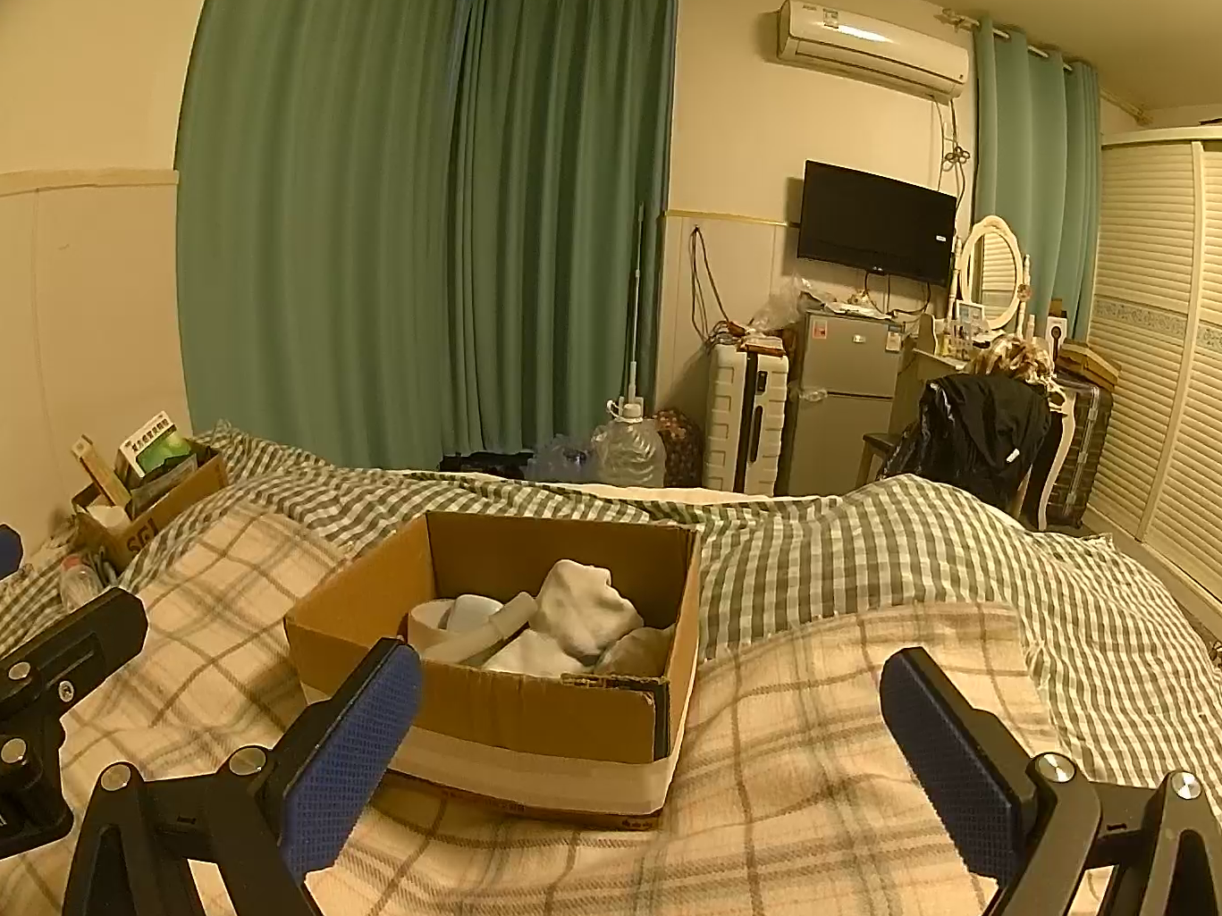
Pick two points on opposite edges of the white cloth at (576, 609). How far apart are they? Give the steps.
Real span ~ 5.8 cm
Edges: (543, 633), (611, 585)
Span in pixels = sqrt((611 - 543)**2 + (633 - 585)**2) = 83 px
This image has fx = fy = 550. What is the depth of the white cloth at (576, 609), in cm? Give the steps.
Distance from the camera = focal length * real span / span in pixels = 550 * 5.8 / 83 = 38.4 cm
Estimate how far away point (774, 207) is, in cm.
210.0
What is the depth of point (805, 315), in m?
1.93
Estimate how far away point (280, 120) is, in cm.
85.5
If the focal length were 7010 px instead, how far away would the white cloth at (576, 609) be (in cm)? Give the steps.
Distance from the camera = focal length * real span / span in pixels = 7010 * 5.8 / 83 = 489.9 cm
